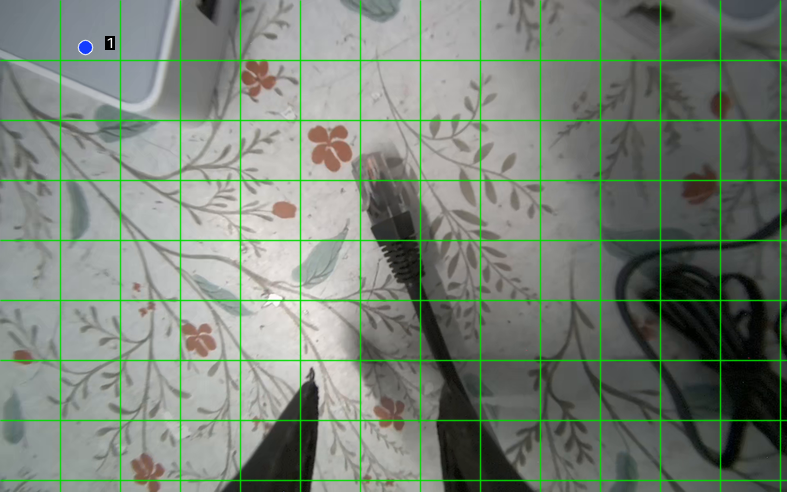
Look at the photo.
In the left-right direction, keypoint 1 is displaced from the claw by 9.0 centimetres left.
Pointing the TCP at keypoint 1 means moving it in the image up.
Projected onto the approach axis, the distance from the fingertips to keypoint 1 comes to 4.1 centimetres.
